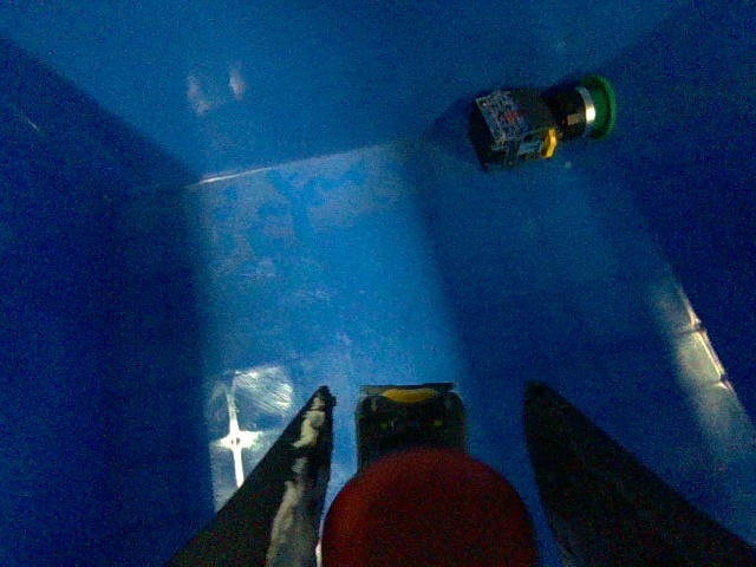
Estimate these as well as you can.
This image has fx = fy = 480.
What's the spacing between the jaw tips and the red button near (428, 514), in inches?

1.3 in.

